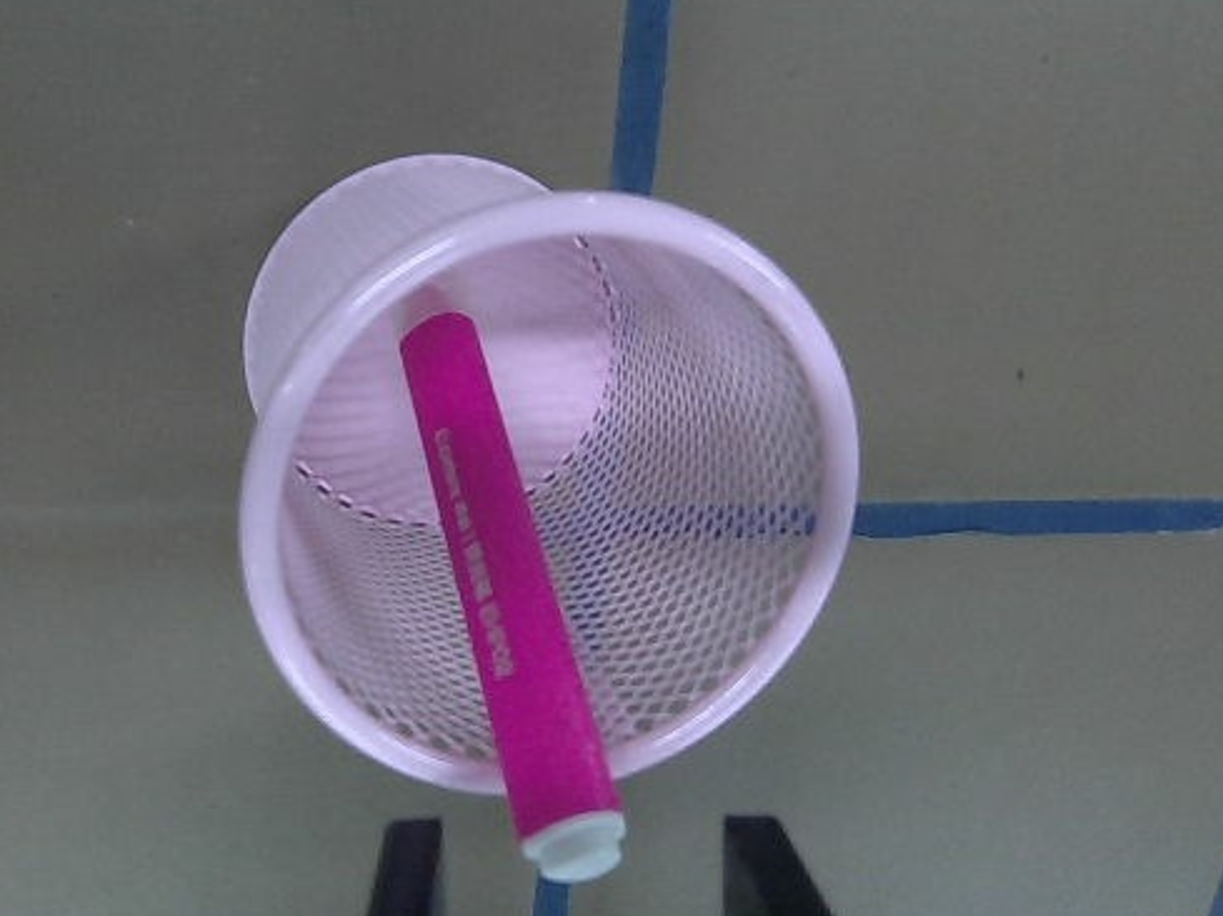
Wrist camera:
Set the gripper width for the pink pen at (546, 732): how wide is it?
1.5 cm
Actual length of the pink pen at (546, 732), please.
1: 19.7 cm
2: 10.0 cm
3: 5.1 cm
2
